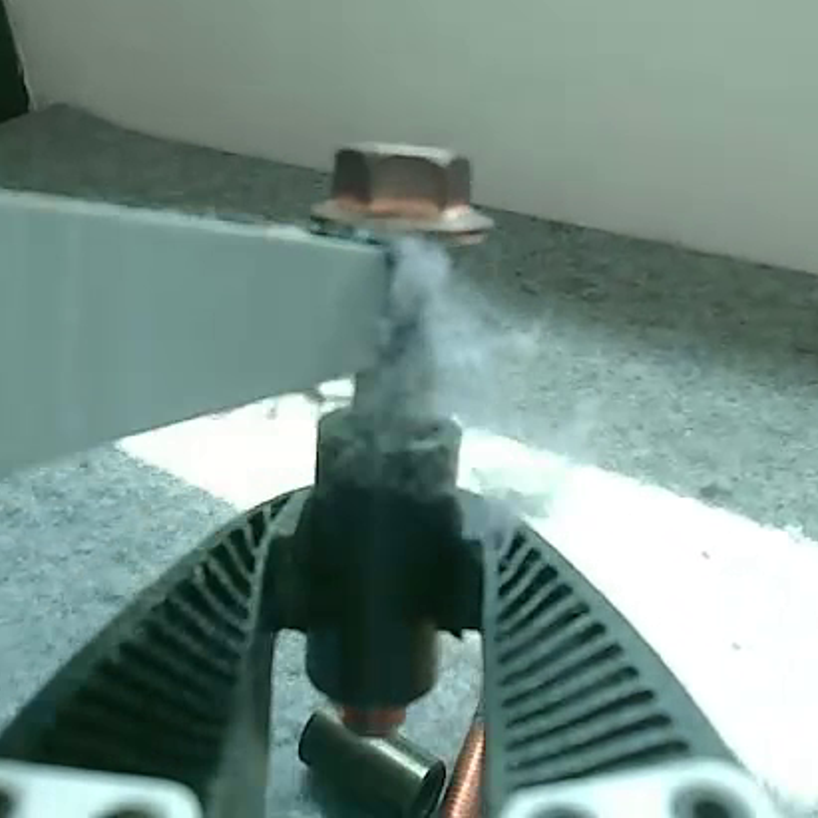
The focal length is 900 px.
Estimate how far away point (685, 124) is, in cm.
43.5
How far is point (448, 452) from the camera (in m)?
0.113
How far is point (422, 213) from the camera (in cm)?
10.9
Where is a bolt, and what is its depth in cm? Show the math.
Position in the image: (399, 188)
Opposite edges: (400, 233), (407, 146)
Apparent span = √((407 − 400)² + (233 − 146)²) = 87 px
Actual span ≈ 1.1 cm
Depth = focal length × actual span ÷ apparent span = 900 × 1.1 ÷ 87 = 11.4 cm
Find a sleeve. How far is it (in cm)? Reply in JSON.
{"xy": [375, 468], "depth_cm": 10.9}
